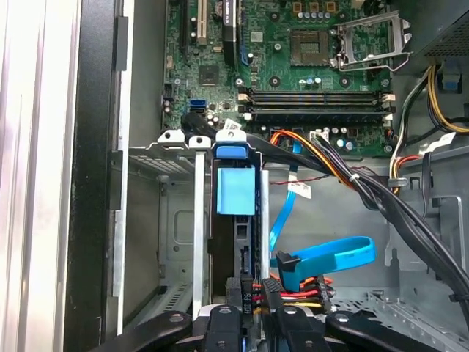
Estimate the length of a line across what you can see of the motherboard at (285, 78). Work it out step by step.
Actual size ≈ 24.1 cm
Endpoints: (165, 78), (390, 78)
Size in pixels = 390 − 165 = 225 px
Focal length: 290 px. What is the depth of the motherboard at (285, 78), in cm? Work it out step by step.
Distance = focal length × actual size ÷ size in pixels = 290 × 24.1 ÷ 225 = 31.1 cm
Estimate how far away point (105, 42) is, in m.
0.15
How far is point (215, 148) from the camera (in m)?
0.17
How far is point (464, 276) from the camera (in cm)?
18.3
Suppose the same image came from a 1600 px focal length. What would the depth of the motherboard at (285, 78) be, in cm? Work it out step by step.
Distance = focal length × actual size ÷ size in pixels = 1600 × 24.1 ÷ 225 = 171.4 cm
